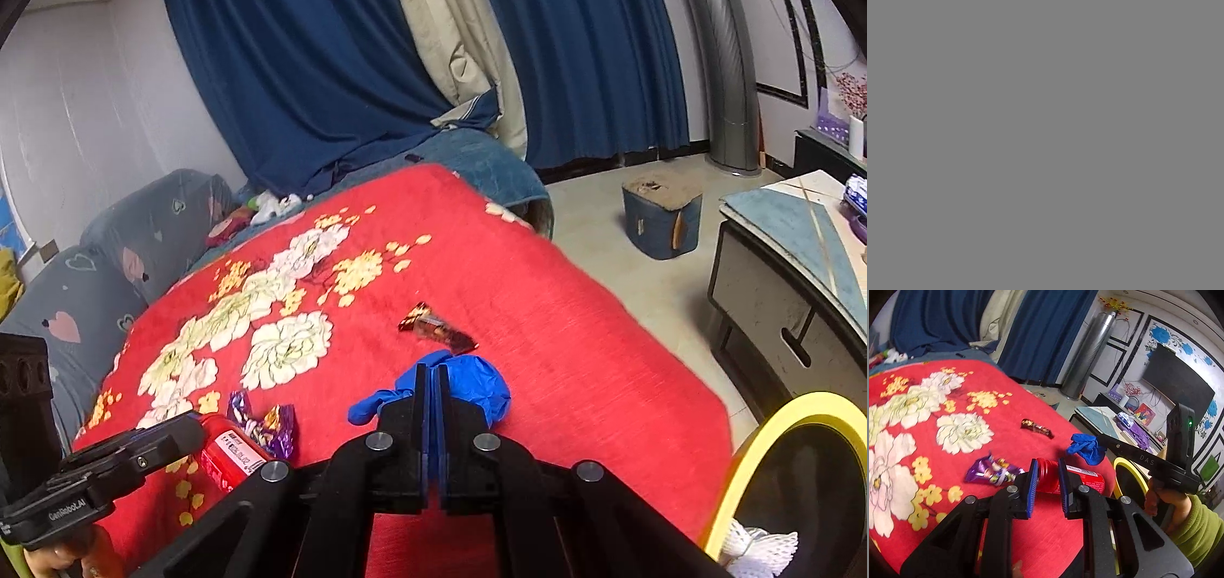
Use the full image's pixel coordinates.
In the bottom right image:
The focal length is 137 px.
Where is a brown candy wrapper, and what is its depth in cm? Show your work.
Location: (1036, 427)
Edges: (1021, 422), (1052, 434)
Size in pixels = √((1052 − 1021)² + (434 − 422)²) = 33 px
Real size ≈ 7.5 cm
Depth = focal length × real size ÷ size in pixels = 137 × 7.5 ÷ 33 = 31.1 cm
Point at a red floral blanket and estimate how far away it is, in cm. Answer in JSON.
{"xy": [1024, 396], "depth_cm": 39.9}
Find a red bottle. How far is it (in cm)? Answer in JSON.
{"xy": [1093, 480], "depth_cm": 14.2}
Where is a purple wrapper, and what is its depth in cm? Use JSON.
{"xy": [993, 471], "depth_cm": 15.1}
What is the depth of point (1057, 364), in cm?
209.1
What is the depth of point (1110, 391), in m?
2.108
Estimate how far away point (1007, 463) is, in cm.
17.7
